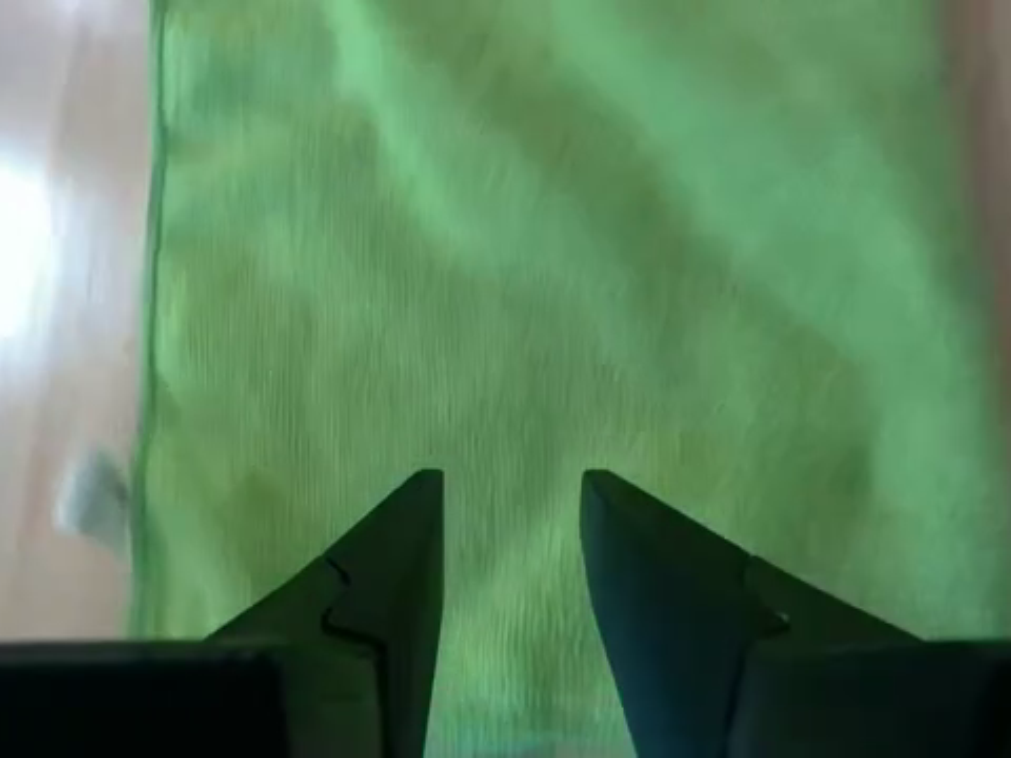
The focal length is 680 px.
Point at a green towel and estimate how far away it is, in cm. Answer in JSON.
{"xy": [561, 274], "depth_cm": 16.0}
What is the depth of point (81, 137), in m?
0.216
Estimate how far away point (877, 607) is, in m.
0.130
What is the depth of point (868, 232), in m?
0.142
